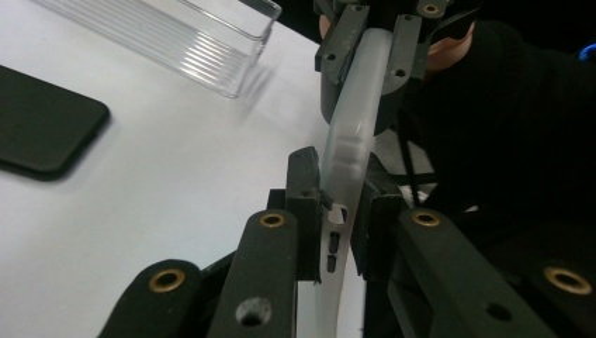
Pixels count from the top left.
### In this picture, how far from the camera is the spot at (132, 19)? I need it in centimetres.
33.1 centimetres

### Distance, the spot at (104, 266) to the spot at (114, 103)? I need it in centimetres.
14.1 centimetres

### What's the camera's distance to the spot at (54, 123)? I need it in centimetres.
21.1 centimetres

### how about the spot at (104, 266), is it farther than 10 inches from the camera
Nope

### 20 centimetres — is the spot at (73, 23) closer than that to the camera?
Nope

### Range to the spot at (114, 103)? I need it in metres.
0.255 metres

